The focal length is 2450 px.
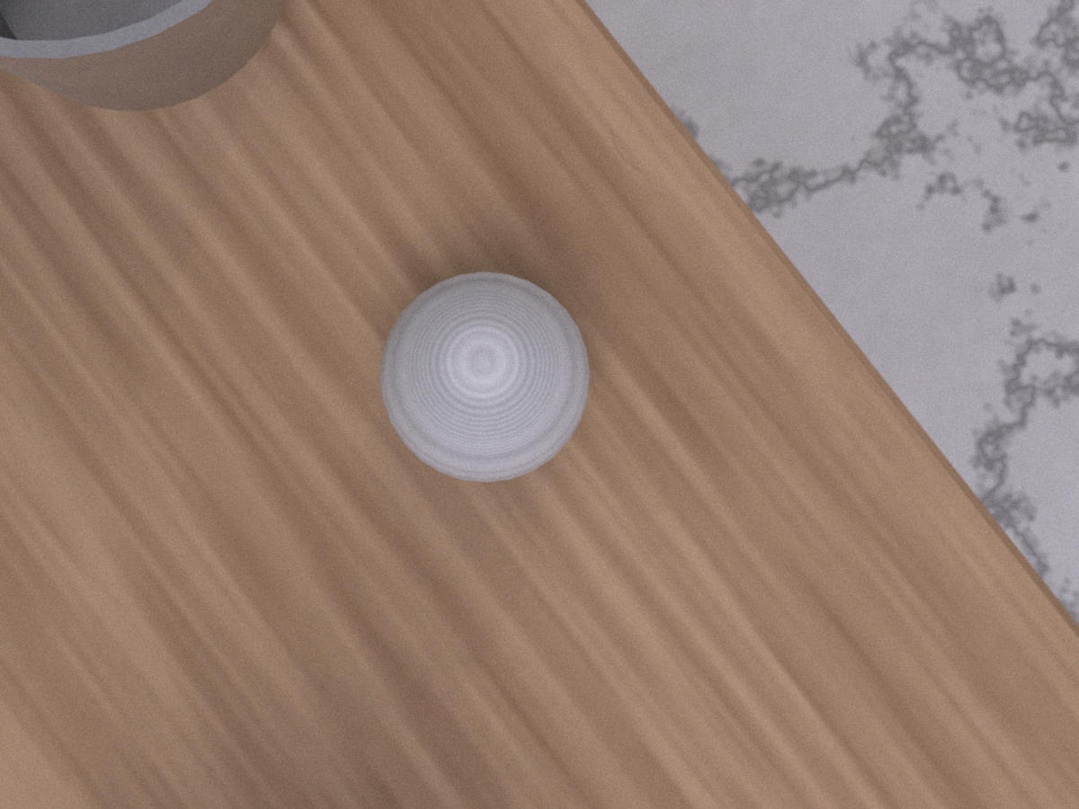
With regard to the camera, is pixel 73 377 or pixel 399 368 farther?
pixel 73 377

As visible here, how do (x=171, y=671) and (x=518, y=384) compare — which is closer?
(x=518, y=384)

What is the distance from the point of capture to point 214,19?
1.385 feet

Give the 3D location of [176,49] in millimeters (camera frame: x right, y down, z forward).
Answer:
(-63, -62, 429)

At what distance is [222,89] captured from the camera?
19.44 inches

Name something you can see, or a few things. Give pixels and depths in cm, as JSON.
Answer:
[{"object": "ball", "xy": [485, 377], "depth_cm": 44.6}]

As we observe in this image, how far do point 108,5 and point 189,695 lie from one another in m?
0.14

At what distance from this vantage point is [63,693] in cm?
47.8

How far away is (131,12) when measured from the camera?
19.36 inches

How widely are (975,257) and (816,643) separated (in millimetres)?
892

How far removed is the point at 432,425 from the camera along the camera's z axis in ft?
1.48

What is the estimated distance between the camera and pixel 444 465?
1.502 ft

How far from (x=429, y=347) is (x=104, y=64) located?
78 millimetres

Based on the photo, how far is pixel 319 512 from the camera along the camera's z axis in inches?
19.00

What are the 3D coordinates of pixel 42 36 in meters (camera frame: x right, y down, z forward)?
(-0.099, -0.074, 0.491)

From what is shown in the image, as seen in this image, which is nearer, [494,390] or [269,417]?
[494,390]

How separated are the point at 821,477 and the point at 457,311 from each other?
84 millimetres

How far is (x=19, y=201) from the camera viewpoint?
491 millimetres
